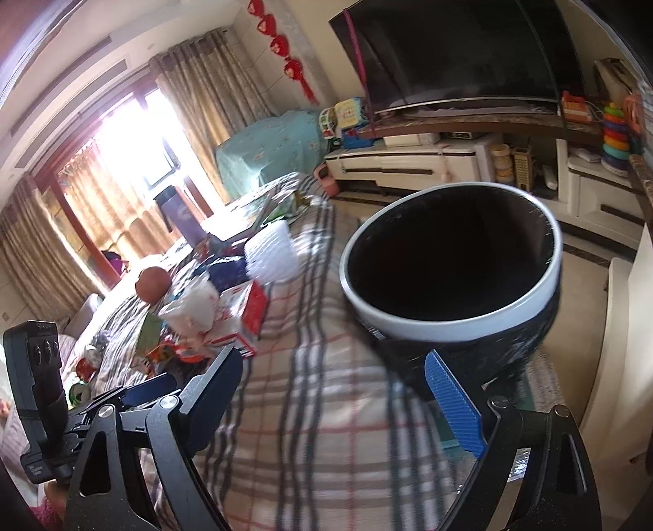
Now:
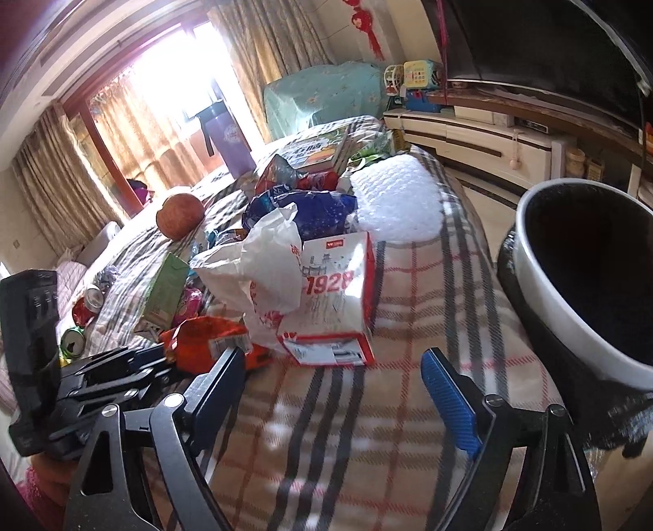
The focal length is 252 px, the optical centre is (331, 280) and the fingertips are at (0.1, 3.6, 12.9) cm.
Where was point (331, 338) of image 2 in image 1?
[226, 340]
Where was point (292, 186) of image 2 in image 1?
[220, 255]
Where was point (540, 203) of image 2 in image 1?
[382, 226]
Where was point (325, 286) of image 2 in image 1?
[229, 314]
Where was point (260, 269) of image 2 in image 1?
[191, 310]
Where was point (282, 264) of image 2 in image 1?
[202, 306]
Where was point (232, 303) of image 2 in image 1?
[183, 332]
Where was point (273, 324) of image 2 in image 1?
[201, 338]
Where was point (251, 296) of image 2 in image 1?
[190, 326]
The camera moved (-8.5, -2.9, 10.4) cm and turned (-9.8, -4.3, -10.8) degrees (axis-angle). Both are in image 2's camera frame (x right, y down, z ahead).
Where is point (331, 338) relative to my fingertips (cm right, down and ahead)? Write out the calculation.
In image 1: (226, 340)
Lens distortion: too large to triangulate
Estimated depth: about 12.1 cm
Right of the camera = (x - centre x) * depth / focal length = (331 - 331) * 12.1 / 252 = 0.0 cm
Down from the camera = (y - centre y) * depth / focal length = (338 - 280) * 12.1 / 252 = 2.8 cm
From the fingertips = (right, down, depth) - fingertips = (0.0, 2.8, 12.1) - (0.1, 3.6, 12.9) = (-0.1, -0.8, -0.8) cm
Would closing now pinch that exact spot? maybe
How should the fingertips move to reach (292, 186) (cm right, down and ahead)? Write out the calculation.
In image 1: (220, 255)
Lens distortion: too large to triangulate
Estimated depth: about 25.6 cm
Right of the camera: about -4.2 cm
Down from the camera: about -10.1 cm
From the fingertips = (right, down, depth) - fingertips = (-4.2, -10.1, 25.6) - (0.1, 3.6, 12.9) = (-4.3, -13.7, 12.7) cm
Would closing now pinch that exact spot? no
